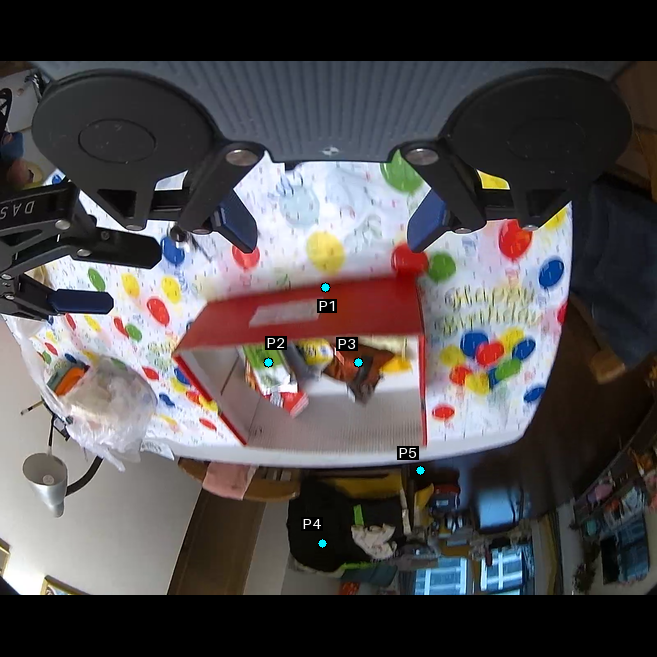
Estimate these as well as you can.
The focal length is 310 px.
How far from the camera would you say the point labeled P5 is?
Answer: 2150 mm
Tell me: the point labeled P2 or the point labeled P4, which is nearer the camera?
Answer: The point labeled P2
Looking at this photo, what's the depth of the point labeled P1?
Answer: 353 mm
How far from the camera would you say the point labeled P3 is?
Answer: 363 mm
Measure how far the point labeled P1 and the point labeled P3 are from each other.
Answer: 96 mm
